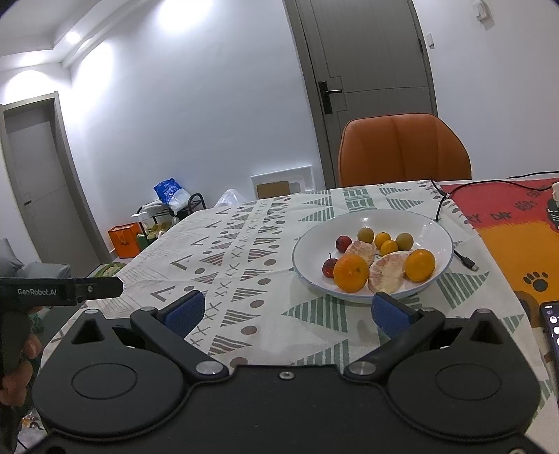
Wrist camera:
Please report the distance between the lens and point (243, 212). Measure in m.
0.638 metres
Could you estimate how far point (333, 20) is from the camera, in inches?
51.7 inches
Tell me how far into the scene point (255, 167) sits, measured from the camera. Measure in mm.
1891 millimetres
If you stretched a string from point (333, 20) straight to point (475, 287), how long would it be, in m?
1.828 metres
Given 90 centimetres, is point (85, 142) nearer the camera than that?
no
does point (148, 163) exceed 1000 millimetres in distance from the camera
yes
